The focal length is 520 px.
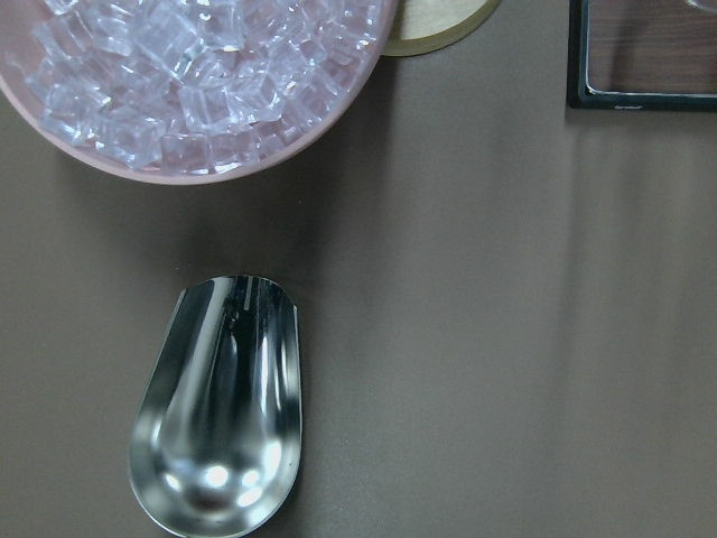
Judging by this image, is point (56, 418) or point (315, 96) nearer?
point (315, 96)

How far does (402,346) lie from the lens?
1.090ft

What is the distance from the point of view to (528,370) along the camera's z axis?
33.1 cm

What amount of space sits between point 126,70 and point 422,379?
245mm

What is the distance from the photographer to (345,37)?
258 mm

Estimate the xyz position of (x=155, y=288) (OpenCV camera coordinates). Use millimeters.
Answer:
(-132, 14, 334)

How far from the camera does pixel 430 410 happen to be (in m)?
0.33

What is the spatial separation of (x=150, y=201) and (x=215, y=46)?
0.11 metres

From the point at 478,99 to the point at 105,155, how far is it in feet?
0.72

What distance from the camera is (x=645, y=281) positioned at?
0.33m

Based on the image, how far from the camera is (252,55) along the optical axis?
27.0 centimetres

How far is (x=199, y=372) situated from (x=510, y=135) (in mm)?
241

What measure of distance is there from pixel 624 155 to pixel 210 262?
272mm

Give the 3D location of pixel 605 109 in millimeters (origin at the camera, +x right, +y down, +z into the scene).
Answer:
(154, -99, 325)

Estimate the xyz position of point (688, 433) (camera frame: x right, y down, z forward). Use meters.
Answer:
(0.210, 0.106, 0.330)

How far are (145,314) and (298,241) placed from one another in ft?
0.36

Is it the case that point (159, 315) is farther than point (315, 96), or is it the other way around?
point (159, 315)

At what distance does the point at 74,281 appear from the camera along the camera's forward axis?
33.5 cm

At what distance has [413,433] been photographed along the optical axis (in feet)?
1.09

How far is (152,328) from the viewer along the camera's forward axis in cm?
33.5
